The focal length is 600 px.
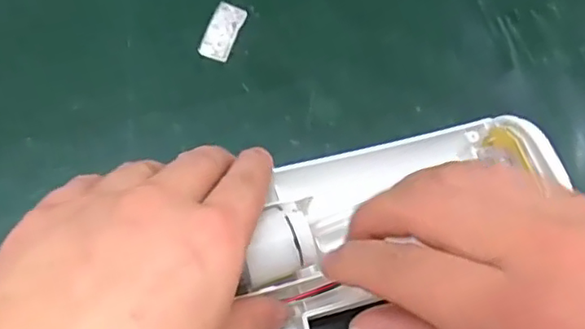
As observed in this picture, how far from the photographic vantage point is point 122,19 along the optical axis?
305 mm

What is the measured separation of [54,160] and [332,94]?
0.140m

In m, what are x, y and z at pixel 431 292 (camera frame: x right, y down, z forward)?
(0.039, 0.036, 0.174)

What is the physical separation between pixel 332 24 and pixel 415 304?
185mm

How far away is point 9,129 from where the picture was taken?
10.78 inches

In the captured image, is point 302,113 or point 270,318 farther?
point 302,113

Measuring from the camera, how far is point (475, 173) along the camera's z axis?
0.655 ft

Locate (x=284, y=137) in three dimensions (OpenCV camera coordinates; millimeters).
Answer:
(-4, -13, 291)

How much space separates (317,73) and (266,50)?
29 mm

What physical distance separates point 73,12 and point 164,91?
68mm

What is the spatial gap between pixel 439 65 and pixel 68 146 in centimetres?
19.2

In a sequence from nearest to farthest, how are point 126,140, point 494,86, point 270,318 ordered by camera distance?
point 270,318, point 126,140, point 494,86

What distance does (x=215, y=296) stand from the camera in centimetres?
17.3

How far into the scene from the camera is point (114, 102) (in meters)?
0.287

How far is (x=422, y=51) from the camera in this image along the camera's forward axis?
1.050 ft

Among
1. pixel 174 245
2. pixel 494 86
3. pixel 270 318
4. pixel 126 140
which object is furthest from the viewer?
pixel 494 86

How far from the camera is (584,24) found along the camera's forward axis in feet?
1.111

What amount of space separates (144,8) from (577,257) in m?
0.235

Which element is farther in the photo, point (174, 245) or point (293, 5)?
point (293, 5)

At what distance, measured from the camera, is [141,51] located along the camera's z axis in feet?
0.983

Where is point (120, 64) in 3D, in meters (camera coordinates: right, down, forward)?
(-0.087, -0.051, 0.295)

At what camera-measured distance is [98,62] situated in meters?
0.293

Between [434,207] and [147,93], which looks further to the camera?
[147,93]
